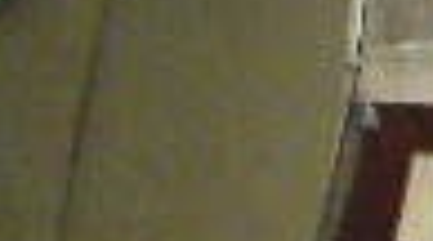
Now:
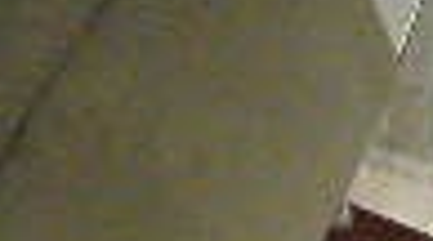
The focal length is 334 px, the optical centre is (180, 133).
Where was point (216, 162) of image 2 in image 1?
[227, 74]
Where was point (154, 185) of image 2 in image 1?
[188, 101]
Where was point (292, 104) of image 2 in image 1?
[269, 17]
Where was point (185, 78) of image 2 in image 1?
[182, 20]
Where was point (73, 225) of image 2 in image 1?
[144, 144]
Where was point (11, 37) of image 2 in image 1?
[63, 30]
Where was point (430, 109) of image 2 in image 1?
out of view
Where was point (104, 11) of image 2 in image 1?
out of view
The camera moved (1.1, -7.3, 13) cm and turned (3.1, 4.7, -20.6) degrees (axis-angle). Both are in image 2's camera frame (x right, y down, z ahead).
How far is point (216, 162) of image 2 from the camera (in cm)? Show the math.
Same point in image 1: (227, 74)
Lens distortion: small
Corrected for the turn = (227, 74) rotated by (-3.1, -4.7, 20.6) degrees = (214, 108)
Disparity in y = 108 - 162 = -54 px
Pixels from centre = 108 - 133 = -25 px
Depth = (focal length * move down - pixels from centre * move ahead) / disparity = (334 * (-7.3) - (-25) * 13) / (-54) = (-2438.2 - (-325)) / (-54) = -2113.2 / (-54) = 39.1 cm
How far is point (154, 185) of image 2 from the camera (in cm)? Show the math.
Same point in image 1: (188, 101)
Lens distortion: small
Corrected for the turn = (188, 101) rotated by (-3.1, -4.7, 20.6) degrees = (169, 119)
Disparity in y = 119 - 185 = -66 px
Pixels from centre = 119 - 133 = -14 px
Depth = (focal length * move down - pixels from centre * move ahead) / disparity = (334 * (-7.3) - (-14) * 13) / (-66) = (-2438.2 - (-182)) / (-66) = -2256.2 / (-66) = 34.2 cm
